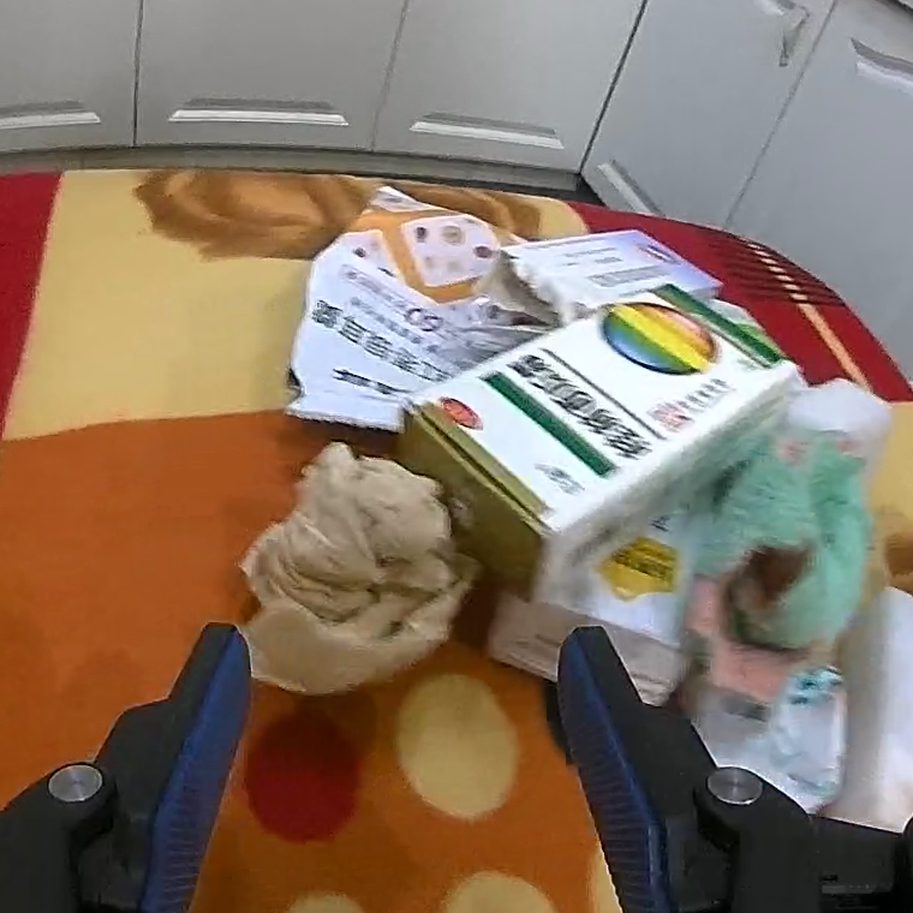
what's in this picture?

A robot gripper's view of a patterned orange, red and yellow cloth with white boxes, a torn packet, a crumpled beige wad and greenish scraps, with pale cabinets behind.

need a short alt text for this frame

Gripper fingers over a colorful cloth with a pile of boxes, wrappers and crumpled scraps.

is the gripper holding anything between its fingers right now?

No, the space between the fingers is empty.

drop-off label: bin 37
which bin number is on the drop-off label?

Bin 37

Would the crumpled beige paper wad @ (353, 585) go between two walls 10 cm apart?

yep

